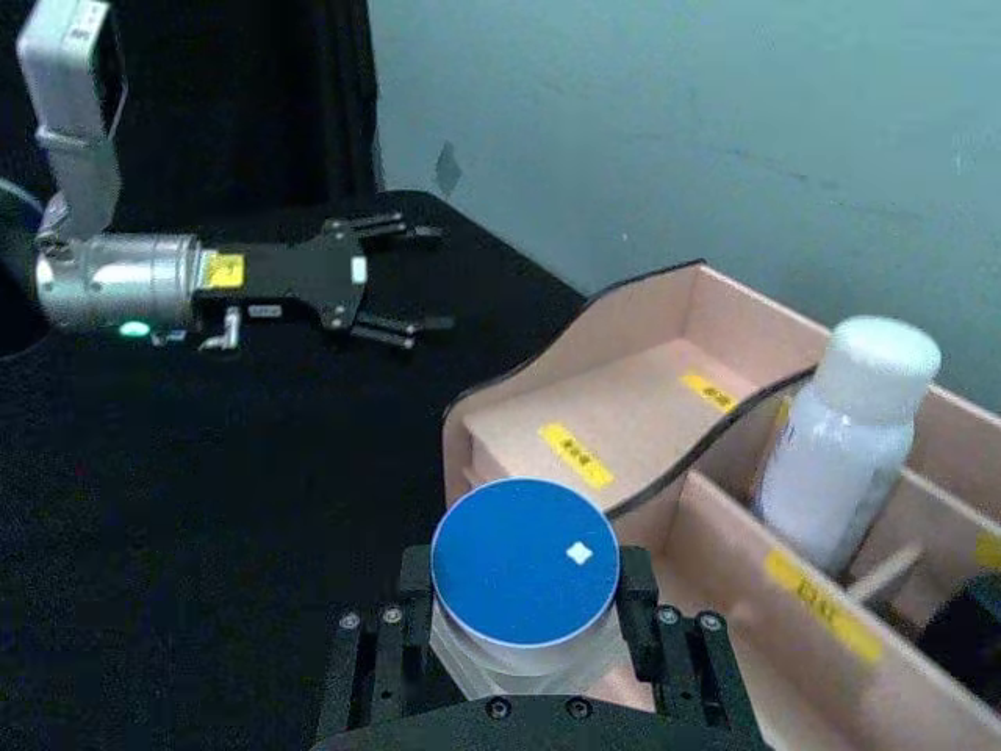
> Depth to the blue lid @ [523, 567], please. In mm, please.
152 mm
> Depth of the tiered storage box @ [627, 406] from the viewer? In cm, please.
36 cm
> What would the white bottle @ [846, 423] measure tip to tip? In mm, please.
98 mm
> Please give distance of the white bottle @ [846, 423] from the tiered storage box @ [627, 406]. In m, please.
0.14 m
